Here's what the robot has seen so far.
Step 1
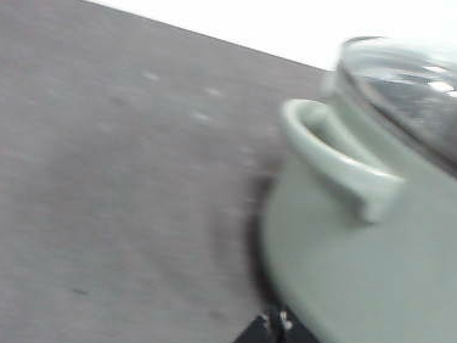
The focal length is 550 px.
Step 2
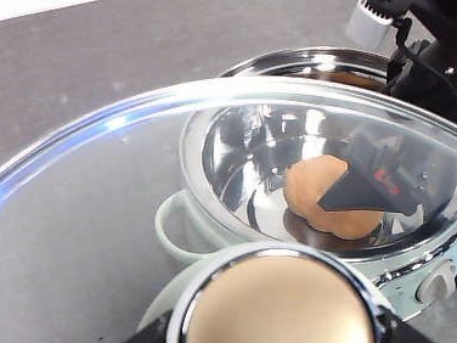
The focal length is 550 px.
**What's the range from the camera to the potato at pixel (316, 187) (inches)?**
Roughly 15.3 inches

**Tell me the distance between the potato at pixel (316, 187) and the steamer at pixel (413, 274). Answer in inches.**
Roughly 3.7 inches

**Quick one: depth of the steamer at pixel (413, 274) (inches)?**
Roughly 15.1 inches

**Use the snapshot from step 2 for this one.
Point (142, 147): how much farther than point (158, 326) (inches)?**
Roughly 20.3 inches

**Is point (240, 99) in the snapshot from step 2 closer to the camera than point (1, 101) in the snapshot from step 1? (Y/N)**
Y

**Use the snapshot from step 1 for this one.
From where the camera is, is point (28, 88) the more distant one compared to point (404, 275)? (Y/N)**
Y

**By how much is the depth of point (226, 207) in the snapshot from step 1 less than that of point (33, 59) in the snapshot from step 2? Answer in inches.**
13.9 inches

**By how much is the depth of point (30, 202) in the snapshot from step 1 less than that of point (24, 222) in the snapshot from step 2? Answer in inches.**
8.9 inches

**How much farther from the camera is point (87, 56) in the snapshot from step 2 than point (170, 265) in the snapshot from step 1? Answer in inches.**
16.7 inches

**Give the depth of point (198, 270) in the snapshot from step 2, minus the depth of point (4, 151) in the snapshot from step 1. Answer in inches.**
-10.2 inches

